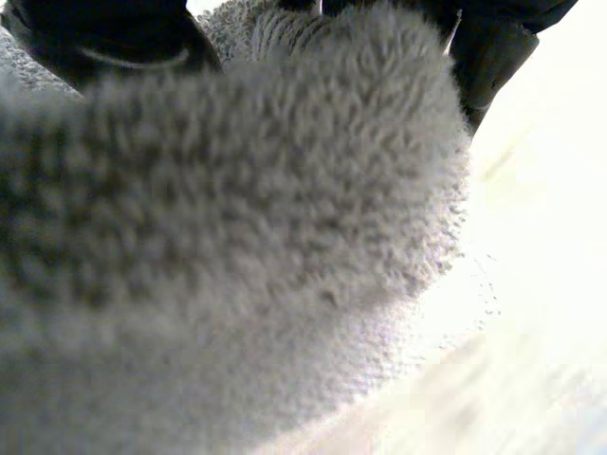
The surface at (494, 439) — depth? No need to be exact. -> 17 in.
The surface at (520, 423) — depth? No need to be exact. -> 17 in.
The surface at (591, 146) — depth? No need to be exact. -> 22 in.
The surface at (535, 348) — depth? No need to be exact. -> 18 in.
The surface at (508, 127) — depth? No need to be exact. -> 24 in.
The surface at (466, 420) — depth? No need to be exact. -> 18 in.
